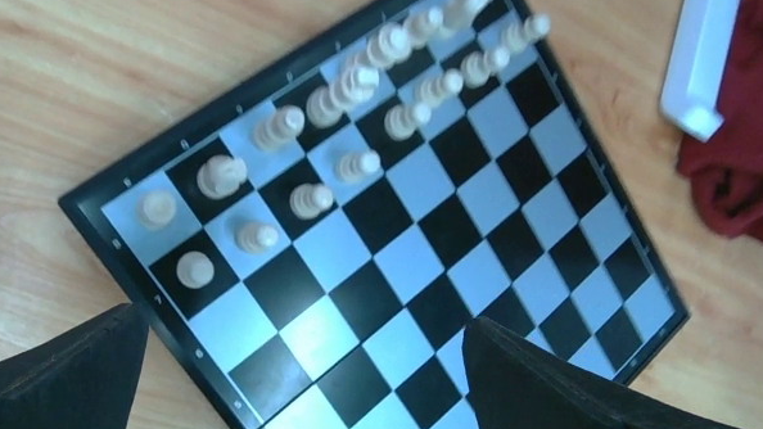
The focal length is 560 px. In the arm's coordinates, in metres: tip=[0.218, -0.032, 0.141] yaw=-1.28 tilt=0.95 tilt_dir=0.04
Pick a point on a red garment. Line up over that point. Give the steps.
Red garment: pixel (761, 171)
Going straight down, the gripper lands at: (219, 300)
Gap right in the picture ≈ 0.338 m
Gap up in the picture ≈ 0.084 m
Picture right, in the arm's axes = (cos(yaw), sin(yaw)) = (cos(-1.28), sin(-1.28)) = (0.287, -0.958)
Picture up, in the arm's axes = (-sin(yaw), cos(yaw)) = (0.958, 0.287)
Move = gap right · picture right + gap up · picture up = 0.338 · (0.287, -0.958) + 0.084 · (0.958, 0.287) = (0.177, -0.300) m
Target = tip + move = (0.218, -0.032) + (0.177, -0.300) = (0.395, -0.332) m
Distance to move = √(0.177² + (-0.300)²) = 0.348 m
Lined up already (within 0.02 m)? 0.348 ≥ 0.02, so no
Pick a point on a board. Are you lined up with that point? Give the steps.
Board: pixel (488, 229)
Going straight down, the gripper lands at: (219, 300)
Gap right in the picture ≈ 0.153 m
Gap up in the picture ≈ 0.041 m
Picture right, in the arm's axes = (cos(yaw), sin(yaw)) = (cos(-1.28), sin(-1.28)) = (0.287, -0.958)
Picture up, in the arm's axes = (-sin(yaw), cos(yaw)) = (0.958, 0.287)
Move = gap right · picture right + gap up · picture up = 0.153 · (0.287, -0.958) + 0.041 · (0.958, 0.287) = (0.083, -0.135) m
Target = tip + move = (0.218, -0.032) + (0.083, -0.135) = (0.301, -0.167) m
Distance to move = √(0.083² + (-0.135)²) = 0.158 m
Lined up (within 0.02 m)? 0.158 ≥ 0.02, so no
